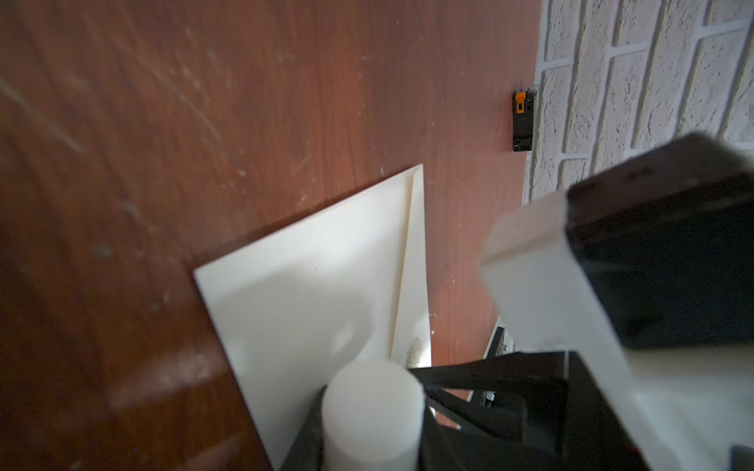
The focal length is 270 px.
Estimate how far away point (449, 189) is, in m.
0.178
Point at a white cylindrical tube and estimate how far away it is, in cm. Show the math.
Pixel: (373, 403)
Edge pixels: (322, 415), (422, 415)
Span in the image = 422 - 322 = 100 px
Real span ≈ 2.4 cm
Depth = focal length · real span / span in the image = 270 · 2.4 / 100 = 6.5 cm
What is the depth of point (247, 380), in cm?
6.9
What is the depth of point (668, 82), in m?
0.402
